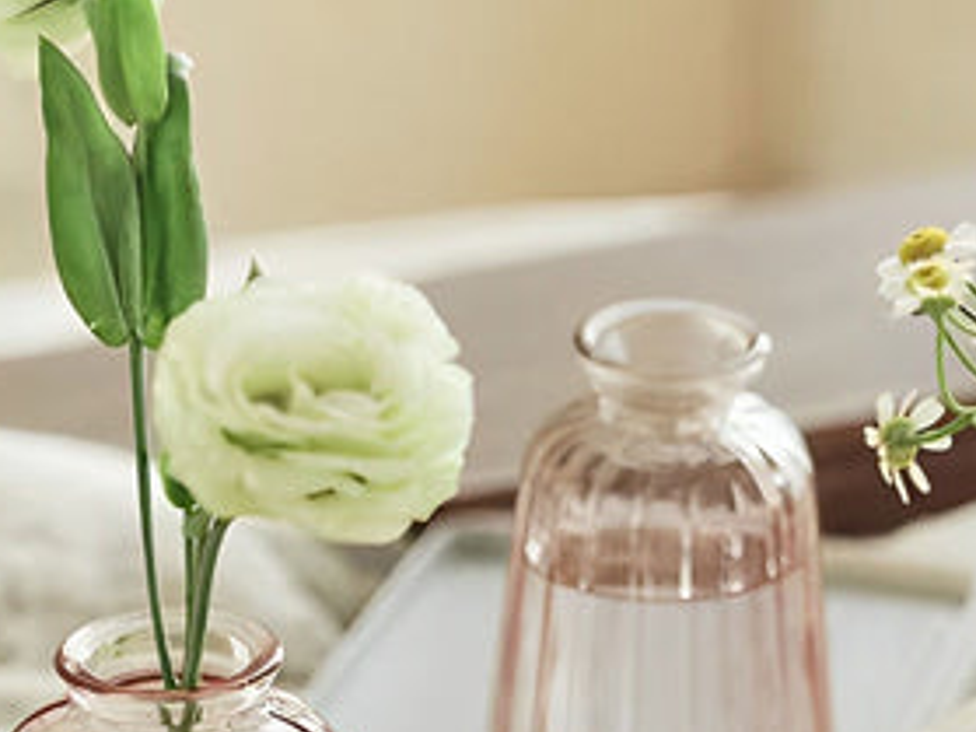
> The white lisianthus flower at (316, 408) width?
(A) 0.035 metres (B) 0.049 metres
B
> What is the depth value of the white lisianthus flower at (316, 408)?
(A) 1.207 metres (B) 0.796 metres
B
